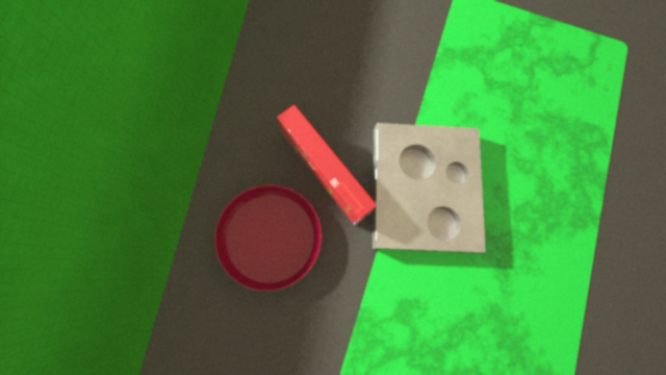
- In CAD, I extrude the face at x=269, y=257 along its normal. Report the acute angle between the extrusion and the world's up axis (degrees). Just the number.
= 0
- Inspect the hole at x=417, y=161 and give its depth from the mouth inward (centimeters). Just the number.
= 2.2
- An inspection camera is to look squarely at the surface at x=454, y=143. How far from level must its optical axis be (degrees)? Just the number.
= 90
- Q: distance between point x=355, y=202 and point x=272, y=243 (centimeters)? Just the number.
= 13.8
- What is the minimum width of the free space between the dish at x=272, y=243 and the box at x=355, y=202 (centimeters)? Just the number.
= 3.4
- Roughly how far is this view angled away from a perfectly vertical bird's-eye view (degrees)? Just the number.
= 13
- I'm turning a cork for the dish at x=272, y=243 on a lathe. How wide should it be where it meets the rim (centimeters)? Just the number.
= 14.3
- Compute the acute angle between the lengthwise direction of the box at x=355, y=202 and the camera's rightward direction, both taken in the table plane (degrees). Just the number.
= 52
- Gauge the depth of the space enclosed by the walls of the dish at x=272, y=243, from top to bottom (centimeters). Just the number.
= 2.2
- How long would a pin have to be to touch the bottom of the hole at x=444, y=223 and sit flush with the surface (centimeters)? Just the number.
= 1.9
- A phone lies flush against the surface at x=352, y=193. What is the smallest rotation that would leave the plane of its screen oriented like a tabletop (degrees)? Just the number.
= 0
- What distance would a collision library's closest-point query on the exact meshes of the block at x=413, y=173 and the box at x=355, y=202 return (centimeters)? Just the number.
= 0.5
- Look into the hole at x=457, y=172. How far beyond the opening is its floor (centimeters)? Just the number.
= 1.5
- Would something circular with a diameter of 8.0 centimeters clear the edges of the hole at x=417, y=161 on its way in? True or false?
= false
